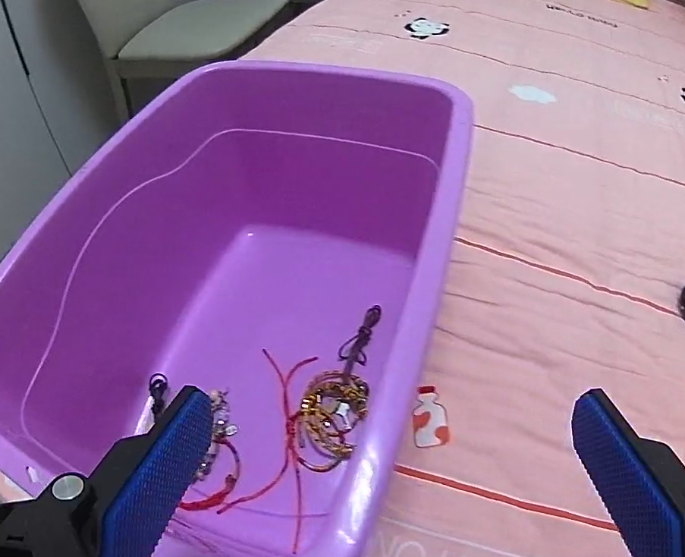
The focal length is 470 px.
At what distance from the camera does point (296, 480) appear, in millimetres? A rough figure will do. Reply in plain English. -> It's roughly 332 millimetres from the lens.
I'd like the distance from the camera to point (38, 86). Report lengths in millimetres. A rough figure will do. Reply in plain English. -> 1043 millimetres or so.
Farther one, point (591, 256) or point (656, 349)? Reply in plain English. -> Point (591, 256) is more distant.
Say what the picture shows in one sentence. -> A gripper is positioned over the edge of a purple tub with some bracelets and cords inside, resting on a pink printed cloth.
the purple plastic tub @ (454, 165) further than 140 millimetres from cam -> Yes
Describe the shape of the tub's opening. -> Rectangular with rounded corners
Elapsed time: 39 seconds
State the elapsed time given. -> 39 seconds
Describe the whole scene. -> A purple plastic tub holding a few bracelets and cords sits on pink fabric printed with small cartoon designs. Two gripper fingers with blue textured pads reach in from the bottom corners. A pale seat is visible in the background at the upper left.
